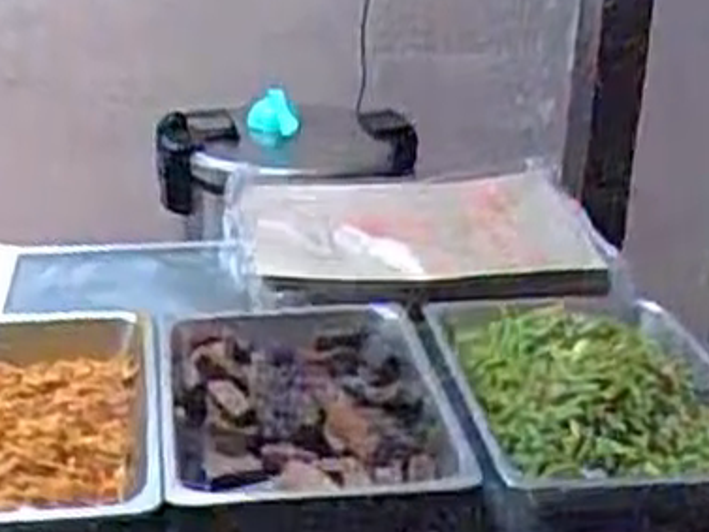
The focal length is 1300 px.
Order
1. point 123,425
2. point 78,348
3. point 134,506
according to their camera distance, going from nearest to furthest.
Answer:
1. point 134,506
2. point 123,425
3. point 78,348

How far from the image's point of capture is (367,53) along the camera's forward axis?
99.81 inches

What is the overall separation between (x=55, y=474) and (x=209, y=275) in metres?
0.527

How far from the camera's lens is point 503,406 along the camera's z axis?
1.221 m

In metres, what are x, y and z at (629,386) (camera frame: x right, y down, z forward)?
(0.245, 0.108, 1.197)

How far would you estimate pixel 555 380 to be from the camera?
1.220 meters

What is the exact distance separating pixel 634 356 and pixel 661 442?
0.359ft

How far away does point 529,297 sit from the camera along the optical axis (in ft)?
4.505

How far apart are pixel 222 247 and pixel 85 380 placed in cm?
37.7

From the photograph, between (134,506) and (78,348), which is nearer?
(134,506)

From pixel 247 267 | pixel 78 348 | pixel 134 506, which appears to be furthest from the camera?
pixel 247 267

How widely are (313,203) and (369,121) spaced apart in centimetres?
71.8

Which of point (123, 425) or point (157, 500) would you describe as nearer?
point (157, 500)

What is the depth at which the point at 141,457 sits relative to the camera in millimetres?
1165

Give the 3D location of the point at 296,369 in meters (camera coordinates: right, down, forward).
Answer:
(-0.058, 0.102, 1.294)

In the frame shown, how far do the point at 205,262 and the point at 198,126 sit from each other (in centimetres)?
75.0

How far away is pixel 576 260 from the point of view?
1.626 m

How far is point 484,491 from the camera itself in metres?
1.059

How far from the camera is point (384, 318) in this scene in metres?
1.361

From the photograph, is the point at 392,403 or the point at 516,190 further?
the point at 516,190

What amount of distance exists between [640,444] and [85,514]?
1.578 ft

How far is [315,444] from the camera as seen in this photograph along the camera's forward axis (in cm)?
117.2

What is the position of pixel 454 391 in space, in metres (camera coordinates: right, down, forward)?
(0.093, 0.118, 1.238)
